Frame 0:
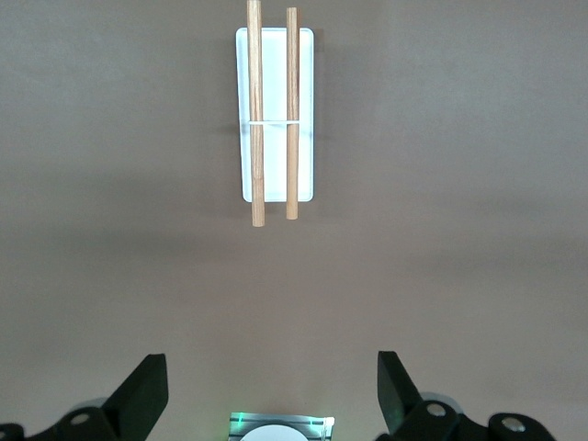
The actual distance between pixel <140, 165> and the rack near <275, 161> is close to 20.3 cm.
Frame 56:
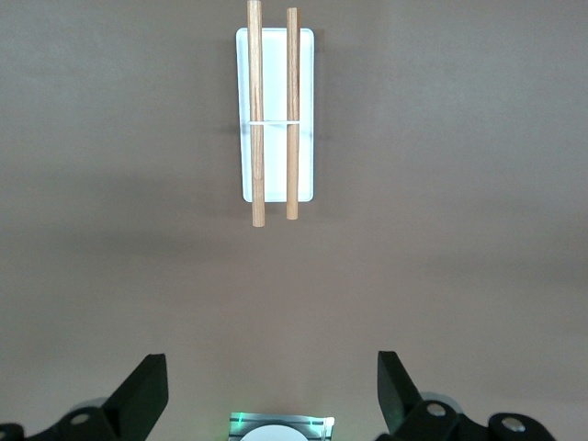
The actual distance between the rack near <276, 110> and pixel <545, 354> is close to 63.8 cm.
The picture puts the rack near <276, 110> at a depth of 50.7 cm.
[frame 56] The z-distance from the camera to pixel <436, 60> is 49.9 cm.
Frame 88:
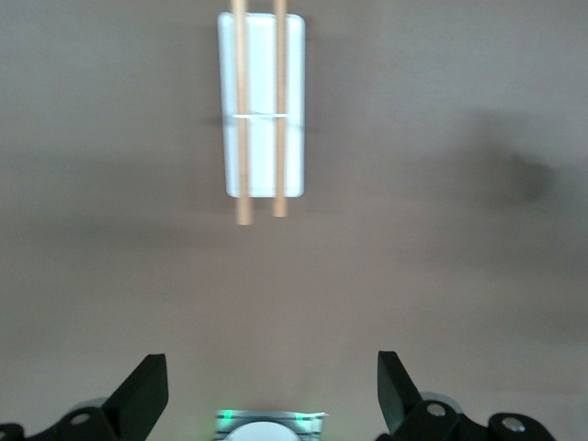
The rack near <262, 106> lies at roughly 48.5 cm from the camera.
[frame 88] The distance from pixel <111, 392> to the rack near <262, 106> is 54.9 cm.
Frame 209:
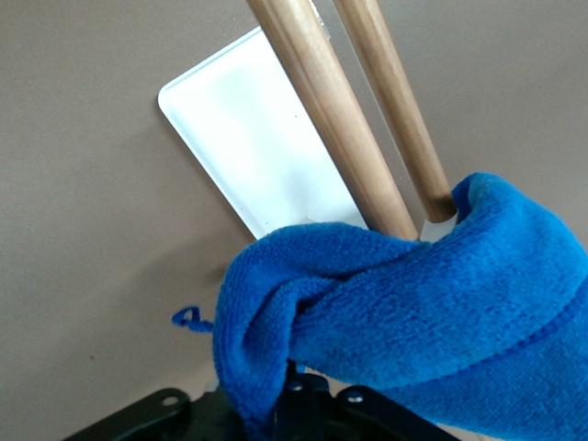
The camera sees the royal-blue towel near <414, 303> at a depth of 10.5 cm.
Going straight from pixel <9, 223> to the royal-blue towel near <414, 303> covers 21.0 cm.
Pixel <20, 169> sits 18.8 cm from the camera.
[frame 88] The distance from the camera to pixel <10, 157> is 48.9 cm.
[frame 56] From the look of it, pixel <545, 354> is 64.1 cm from the camera.
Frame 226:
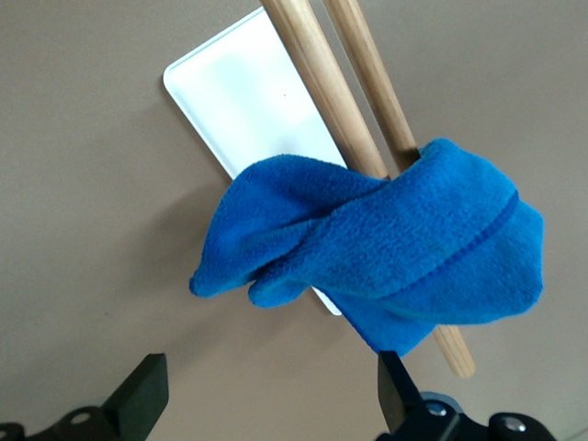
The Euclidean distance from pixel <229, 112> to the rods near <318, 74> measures 13.1 cm.
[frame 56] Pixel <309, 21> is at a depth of 48.1 cm.
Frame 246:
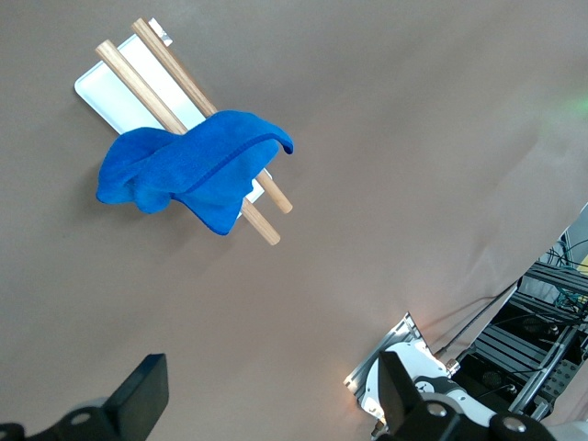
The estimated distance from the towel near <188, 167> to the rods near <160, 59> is 10.5 cm.
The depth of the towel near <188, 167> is 30.2 cm.
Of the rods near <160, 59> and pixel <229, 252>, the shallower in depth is the rods near <160, 59>.
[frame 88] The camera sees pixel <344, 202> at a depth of 53.8 cm.
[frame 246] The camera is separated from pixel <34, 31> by 35.3 cm.
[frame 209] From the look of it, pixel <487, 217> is 11.5 cm from the camera.
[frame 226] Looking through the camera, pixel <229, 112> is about 24.9 cm away.
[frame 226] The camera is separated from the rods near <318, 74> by 13.2 cm.
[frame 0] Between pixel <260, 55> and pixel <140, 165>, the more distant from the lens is pixel <140, 165>.
